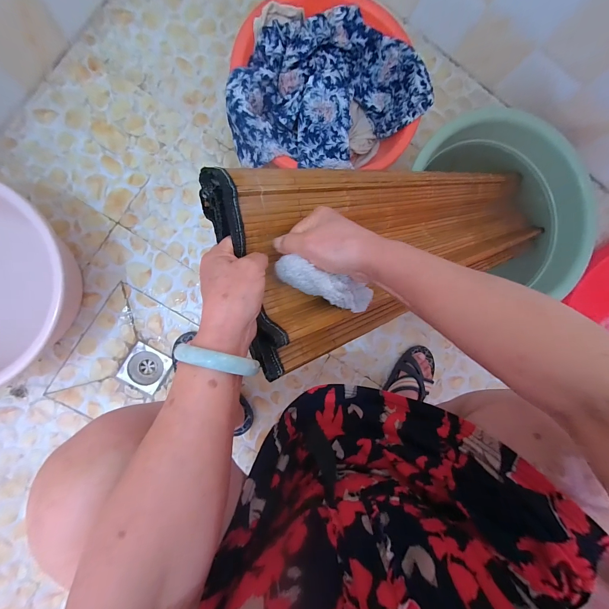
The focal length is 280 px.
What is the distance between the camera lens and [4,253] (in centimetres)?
65.4

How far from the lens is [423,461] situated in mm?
357

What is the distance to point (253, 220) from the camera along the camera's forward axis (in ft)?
0.986

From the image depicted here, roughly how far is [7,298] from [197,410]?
0.796m

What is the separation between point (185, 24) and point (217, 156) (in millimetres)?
298

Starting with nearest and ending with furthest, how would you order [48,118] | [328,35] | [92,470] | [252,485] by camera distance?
1. [92,470]
2. [252,485]
3. [328,35]
4. [48,118]

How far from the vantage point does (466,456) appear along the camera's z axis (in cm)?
32.7

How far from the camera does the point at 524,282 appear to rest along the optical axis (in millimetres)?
663

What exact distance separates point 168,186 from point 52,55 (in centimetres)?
34.3

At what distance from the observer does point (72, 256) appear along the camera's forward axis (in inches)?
23.76

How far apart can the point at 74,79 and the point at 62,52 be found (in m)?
0.057

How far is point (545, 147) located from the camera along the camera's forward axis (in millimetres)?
609

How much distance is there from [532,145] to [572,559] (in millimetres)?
742

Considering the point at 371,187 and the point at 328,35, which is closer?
the point at 371,187

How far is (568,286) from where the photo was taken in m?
0.597

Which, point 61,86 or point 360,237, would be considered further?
point 61,86

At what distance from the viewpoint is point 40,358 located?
60.4cm

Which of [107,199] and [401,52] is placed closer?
[401,52]

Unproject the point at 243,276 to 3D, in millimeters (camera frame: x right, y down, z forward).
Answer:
(-56, -26, 255)

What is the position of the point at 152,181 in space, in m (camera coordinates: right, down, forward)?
(-0.345, -0.280, 0.633)

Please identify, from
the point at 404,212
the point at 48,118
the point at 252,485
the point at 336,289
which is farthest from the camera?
the point at 48,118

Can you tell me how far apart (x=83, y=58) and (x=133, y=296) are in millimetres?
529

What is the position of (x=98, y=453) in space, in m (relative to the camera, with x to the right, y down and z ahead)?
(-0.165, 0.119, 0.223)
